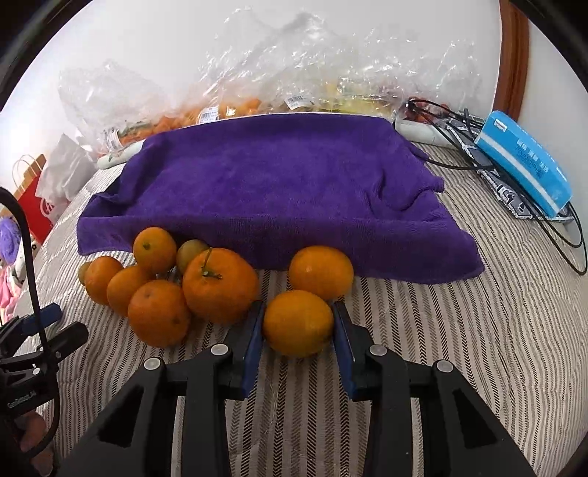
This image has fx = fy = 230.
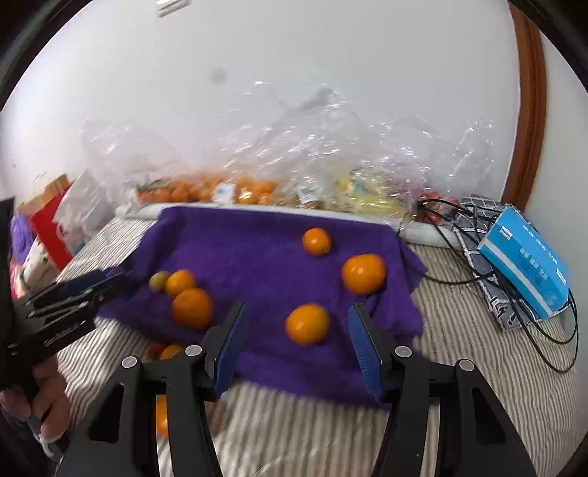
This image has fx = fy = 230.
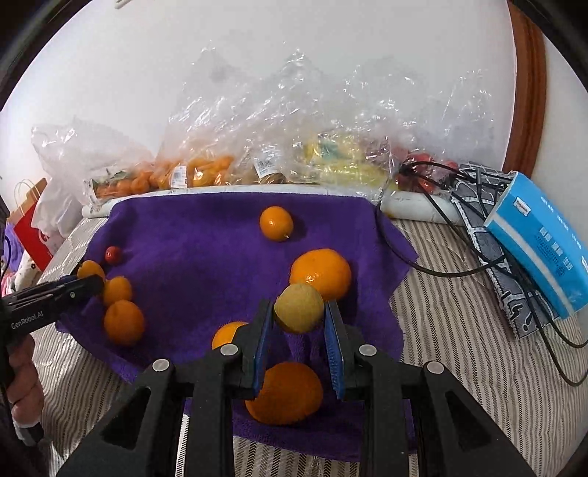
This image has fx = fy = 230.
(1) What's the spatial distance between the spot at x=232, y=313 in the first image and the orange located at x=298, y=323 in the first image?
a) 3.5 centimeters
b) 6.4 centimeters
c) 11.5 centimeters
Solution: a) 3.5 centimeters
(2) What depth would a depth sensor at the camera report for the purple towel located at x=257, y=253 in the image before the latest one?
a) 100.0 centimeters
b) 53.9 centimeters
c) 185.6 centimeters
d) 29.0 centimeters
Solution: d) 29.0 centimeters
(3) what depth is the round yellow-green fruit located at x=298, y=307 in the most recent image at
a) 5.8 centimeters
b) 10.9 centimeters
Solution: b) 10.9 centimeters
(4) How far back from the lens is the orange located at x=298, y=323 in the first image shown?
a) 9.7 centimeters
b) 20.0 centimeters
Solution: a) 9.7 centimeters
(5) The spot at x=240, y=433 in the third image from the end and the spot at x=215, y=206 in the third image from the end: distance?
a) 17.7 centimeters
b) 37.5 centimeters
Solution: a) 17.7 centimeters
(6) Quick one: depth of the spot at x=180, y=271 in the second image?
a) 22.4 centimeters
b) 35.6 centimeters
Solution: a) 22.4 centimeters
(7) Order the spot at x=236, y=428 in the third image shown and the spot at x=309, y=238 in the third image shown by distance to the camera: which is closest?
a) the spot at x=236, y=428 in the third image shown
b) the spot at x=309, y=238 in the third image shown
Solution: a) the spot at x=236, y=428 in the third image shown
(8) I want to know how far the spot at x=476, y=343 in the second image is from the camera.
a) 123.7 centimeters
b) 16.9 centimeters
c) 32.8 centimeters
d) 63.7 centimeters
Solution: b) 16.9 centimeters
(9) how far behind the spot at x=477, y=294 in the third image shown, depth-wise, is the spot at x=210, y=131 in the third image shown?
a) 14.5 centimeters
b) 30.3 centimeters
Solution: a) 14.5 centimeters
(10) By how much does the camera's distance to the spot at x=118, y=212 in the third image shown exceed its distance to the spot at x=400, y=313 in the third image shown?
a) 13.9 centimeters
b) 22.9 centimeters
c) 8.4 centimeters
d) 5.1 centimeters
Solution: c) 8.4 centimeters
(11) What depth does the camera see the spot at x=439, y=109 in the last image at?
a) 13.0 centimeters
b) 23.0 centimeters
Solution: b) 23.0 centimeters
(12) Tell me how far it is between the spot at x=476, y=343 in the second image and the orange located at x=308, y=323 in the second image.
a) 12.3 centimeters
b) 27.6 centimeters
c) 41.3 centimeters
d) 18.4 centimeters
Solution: d) 18.4 centimeters
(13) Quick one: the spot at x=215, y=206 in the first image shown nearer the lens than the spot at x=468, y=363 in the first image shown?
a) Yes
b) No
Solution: b) No
